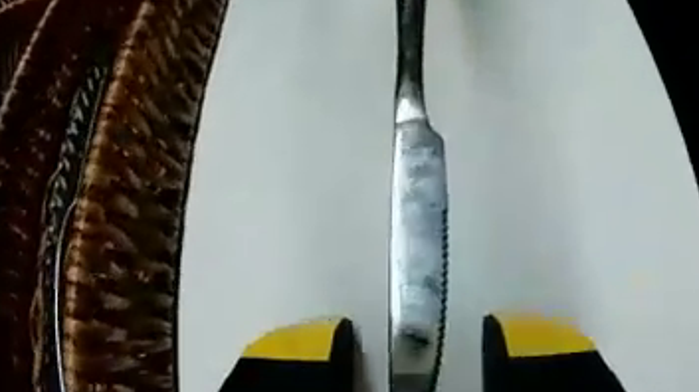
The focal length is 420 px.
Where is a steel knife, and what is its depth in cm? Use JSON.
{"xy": [416, 161], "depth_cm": 14.6}
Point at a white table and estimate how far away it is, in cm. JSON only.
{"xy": [294, 50], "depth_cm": 17.6}
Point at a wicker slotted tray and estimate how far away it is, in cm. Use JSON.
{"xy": [155, 109], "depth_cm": 13.1}
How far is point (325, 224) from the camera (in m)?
0.139
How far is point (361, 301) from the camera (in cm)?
12.7
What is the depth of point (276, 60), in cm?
17.4
